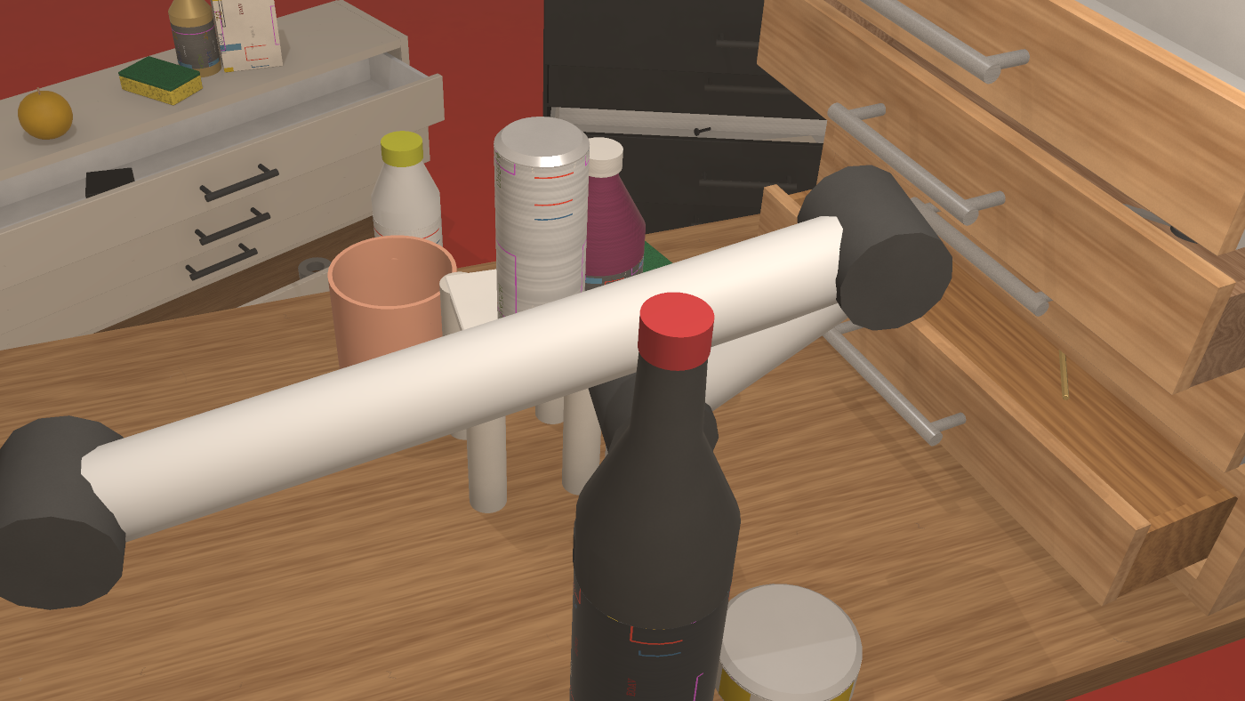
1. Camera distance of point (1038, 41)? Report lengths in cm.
approx. 63.3cm
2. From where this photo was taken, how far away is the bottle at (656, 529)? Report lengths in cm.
approx. 52.7cm
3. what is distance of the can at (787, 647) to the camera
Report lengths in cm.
approx. 69.3cm
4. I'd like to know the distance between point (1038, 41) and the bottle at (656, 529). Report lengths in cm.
approx. 32.8cm
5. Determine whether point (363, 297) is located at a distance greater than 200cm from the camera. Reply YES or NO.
NO
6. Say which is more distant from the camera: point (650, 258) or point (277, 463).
point (650, 258)
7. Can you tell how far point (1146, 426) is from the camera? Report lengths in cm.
approx. 87.9cm
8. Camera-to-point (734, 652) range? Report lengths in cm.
approx. 68.8cm
